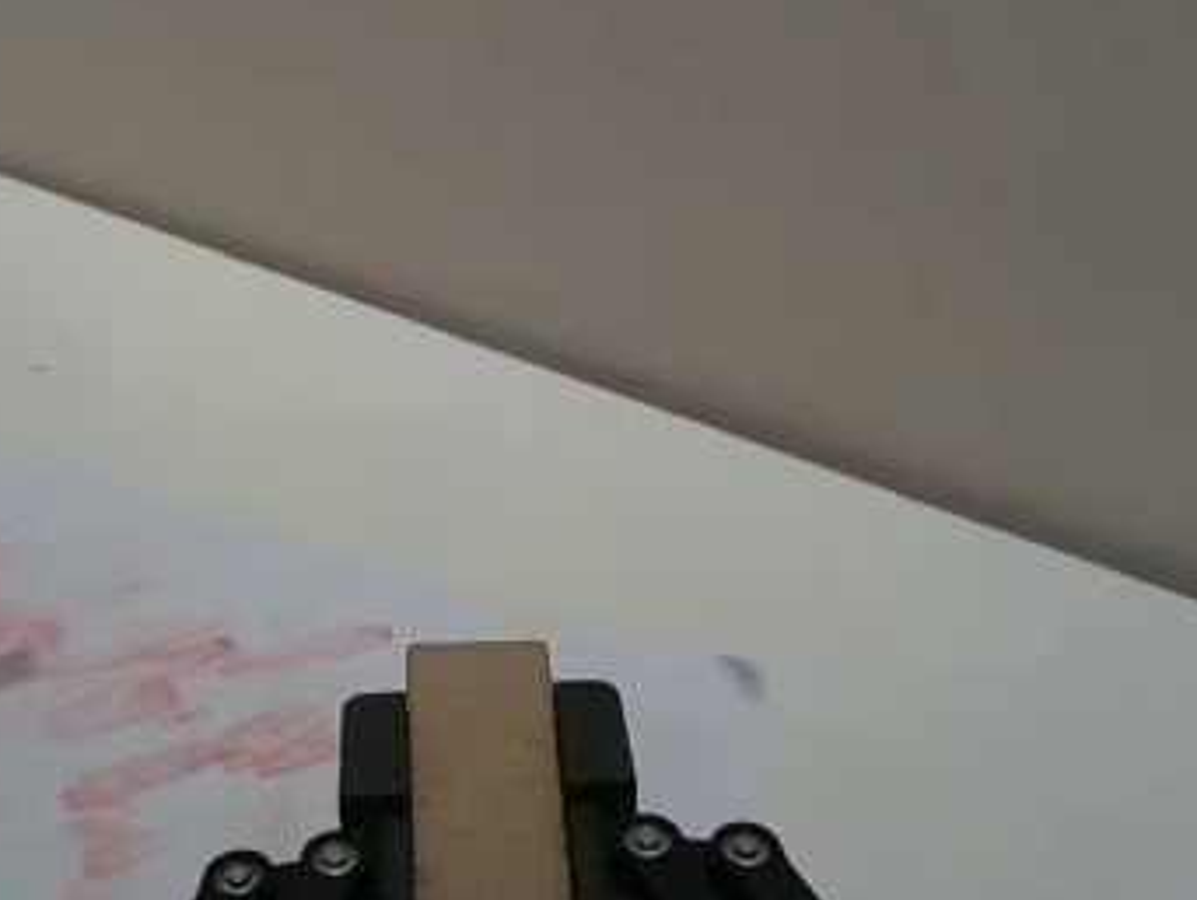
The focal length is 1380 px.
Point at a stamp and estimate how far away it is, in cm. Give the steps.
Pixel: (484, 828)
Edge pixels: (415, 831), (565, 822)
Size in the image = √((565 − 415)² + (831 − 822)²) = 150 px
Physical size ≈ 1.6 cm
Distance = focal length × physical size ÷ size in the image = 1380 × 1.6 ÷ 150 = 14.7 cm
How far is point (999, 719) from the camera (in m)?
0.324
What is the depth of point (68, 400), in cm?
41.0
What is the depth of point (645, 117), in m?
0.388
